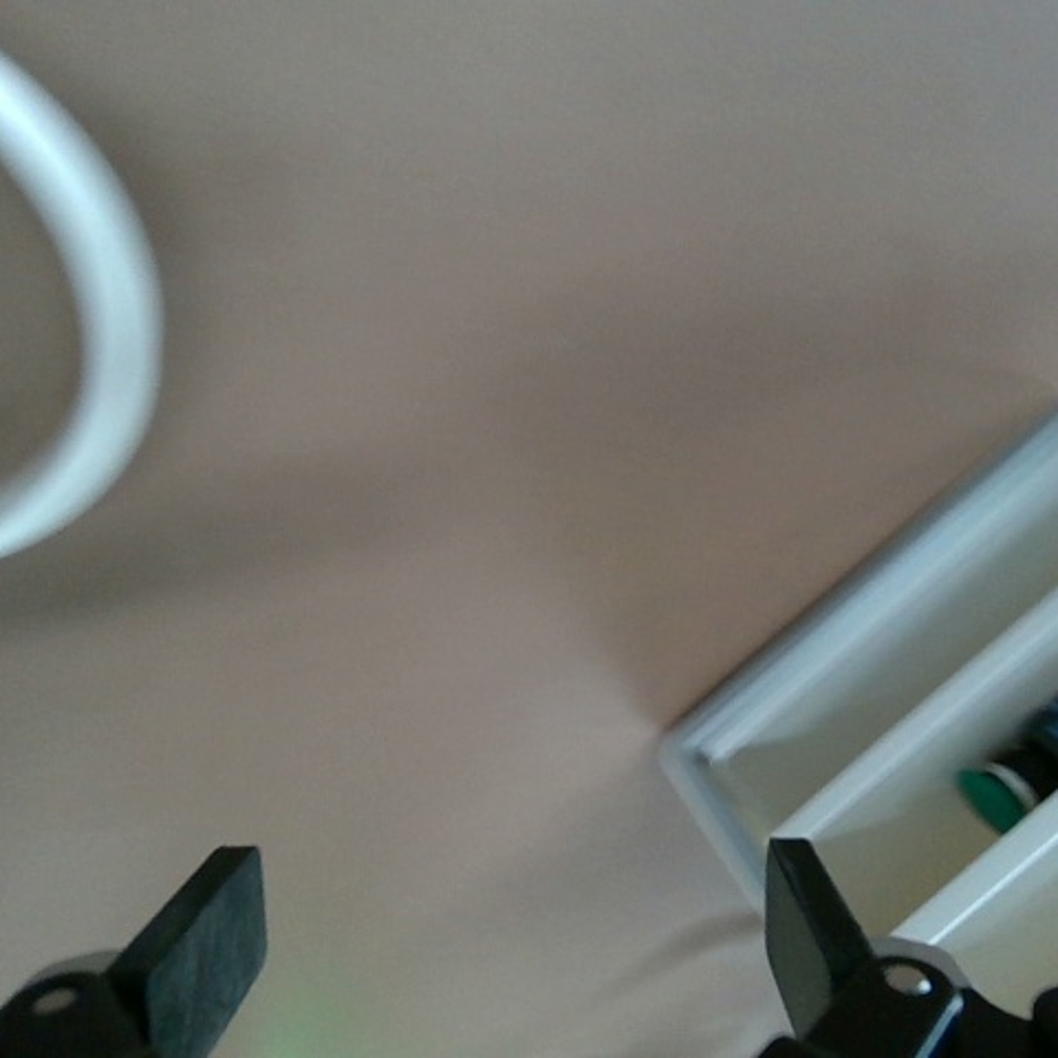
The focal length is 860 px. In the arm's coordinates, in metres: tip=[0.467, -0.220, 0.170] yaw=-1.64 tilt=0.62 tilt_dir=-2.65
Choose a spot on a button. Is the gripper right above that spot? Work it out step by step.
Button: at (1006, 787)
Spot straight below the gripper: (359, 452)
Gap right in the image ≈ 0.254 m
Gap up in the image ≈ -0.182 m
Image right, in the arm's axes = (cos(yaw), sin(yaw)) = (cos(-1.64), sin(-1.64)) = (-0.069, -0.998)
Image up, in the arm's axes = (-sin(yaw), cos(yaw)) = (0.998, -0.069)
Move = gap right · image right + gap up · image up = 0.254 · (-0.069, -0.998) + (-0.182) · (0.998, -0.069) = (-0.199, -0.241) m
New position = tip + move = (0.467, -0.220) + (-0.199, -0.241) = (0.268, -0.461) m
Distance to move = √((-0.199)² + (-0.241)²) = 0.313 m
Lined up (within 0.02 m)? 0.313 ≥ 0.02, so no
